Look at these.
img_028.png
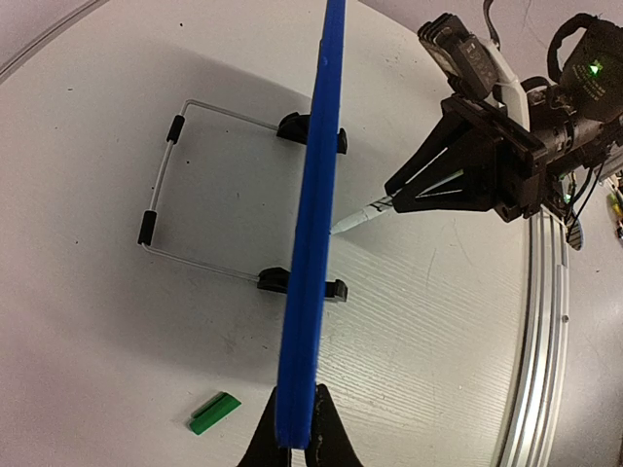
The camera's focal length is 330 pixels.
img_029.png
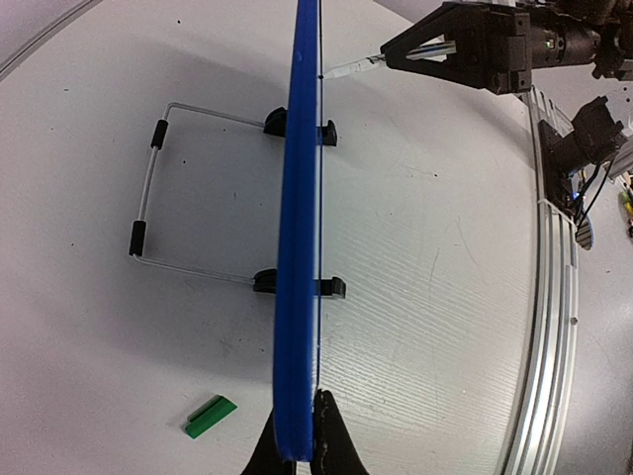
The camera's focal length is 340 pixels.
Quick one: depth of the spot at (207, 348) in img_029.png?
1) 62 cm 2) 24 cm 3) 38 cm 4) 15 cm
2) 24 cm
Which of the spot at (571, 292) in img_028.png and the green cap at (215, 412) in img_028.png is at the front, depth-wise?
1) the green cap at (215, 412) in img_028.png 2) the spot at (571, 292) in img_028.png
1) the green cap at (215, 412) in img_028.png
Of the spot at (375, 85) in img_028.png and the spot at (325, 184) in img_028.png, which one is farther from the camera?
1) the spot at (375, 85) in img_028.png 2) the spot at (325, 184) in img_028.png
1) the spot at (375, 85) in img_028.png
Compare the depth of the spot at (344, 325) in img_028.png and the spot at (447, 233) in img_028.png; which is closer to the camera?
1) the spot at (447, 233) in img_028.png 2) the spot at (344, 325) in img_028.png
2) the spot at (344, 325) in img_028.png
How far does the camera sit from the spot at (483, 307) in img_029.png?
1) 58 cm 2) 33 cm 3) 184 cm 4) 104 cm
2) 33 cm
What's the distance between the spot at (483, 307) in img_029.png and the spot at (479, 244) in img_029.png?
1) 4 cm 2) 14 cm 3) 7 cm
3) 7 cm
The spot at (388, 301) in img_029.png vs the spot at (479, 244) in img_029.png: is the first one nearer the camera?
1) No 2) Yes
2) Yes
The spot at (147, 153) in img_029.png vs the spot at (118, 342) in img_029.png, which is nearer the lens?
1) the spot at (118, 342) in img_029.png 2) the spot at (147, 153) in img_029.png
1) the spot at (118, 342) in img_029.png
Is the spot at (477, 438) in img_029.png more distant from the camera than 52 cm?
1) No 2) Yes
1) No
